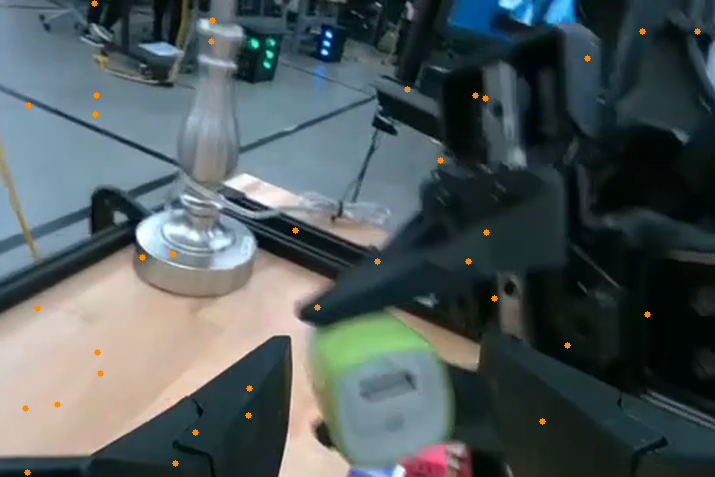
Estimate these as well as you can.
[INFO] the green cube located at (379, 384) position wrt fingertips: Left by 0.1 cm / down by 0.4 cm / back by 0.7 cm.
